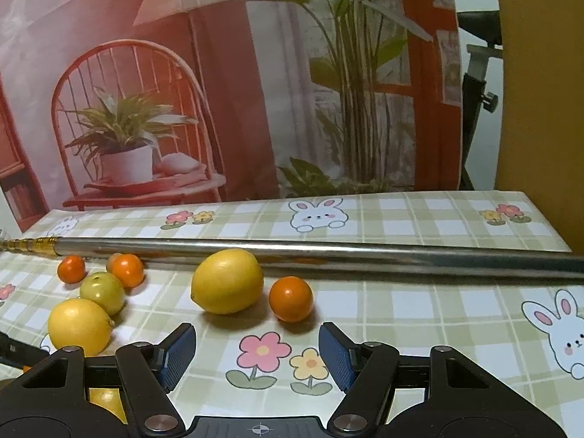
At what distance from the camera does the lemon appear? Answer: 25.9 centimeters, roughly.
Does a 2 centimeters opening suffice to grasp the orange tangerine across its width? Answer yes or no. Answer: no
Depth of the orange tangerine from the viewer? Answer: That's 25.0 centimeters.
What is the Euclidean distance between the lemon near (227, 281) and the orange tangerine near (290, 298)? Answer: Somewhere around 5.3 centimeters.
